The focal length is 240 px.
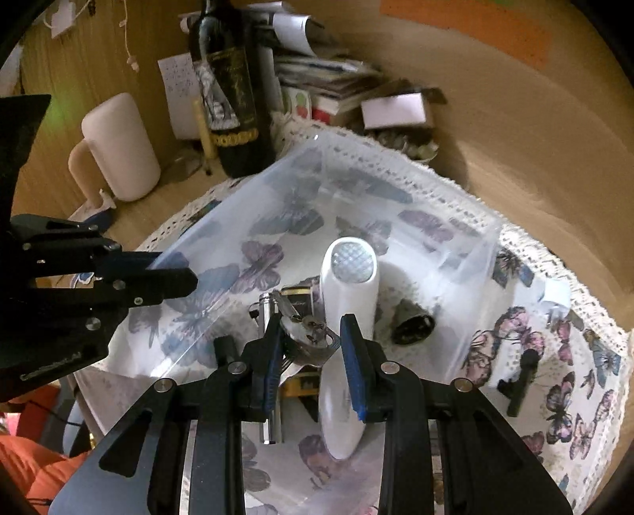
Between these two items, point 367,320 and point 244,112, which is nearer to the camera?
point 367,320

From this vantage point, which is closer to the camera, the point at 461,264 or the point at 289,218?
the point at 461,264

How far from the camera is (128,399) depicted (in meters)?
0.13

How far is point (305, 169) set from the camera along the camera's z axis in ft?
0.65

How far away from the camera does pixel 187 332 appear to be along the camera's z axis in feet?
0.56

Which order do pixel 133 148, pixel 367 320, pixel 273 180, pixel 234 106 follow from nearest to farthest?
1. pixel 367 320
2. pixel 273 180
3. pixel 234 106
4. pixel 133 148

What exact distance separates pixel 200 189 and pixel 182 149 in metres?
0.13

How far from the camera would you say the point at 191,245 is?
134 mm

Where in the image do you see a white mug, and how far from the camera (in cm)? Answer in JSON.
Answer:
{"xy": [119, 146], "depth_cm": 21.1}

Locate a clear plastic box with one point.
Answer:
(396, 166)

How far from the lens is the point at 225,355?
154 mm

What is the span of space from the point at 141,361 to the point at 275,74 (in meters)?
0.31

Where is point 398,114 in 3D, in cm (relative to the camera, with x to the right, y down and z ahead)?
(9.4, -15.8, 21.4)

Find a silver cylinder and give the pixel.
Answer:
[266,315]

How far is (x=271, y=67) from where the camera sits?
19.9 cm

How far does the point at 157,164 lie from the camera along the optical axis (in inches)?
11.27

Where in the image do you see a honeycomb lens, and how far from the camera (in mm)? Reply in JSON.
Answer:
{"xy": [351, 278], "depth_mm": 154}

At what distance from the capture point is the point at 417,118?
0.20 m

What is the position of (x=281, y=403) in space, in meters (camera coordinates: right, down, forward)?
(-0.019, 0.092, 0.141)

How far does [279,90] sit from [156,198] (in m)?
0.21

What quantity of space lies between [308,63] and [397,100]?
0.343ft
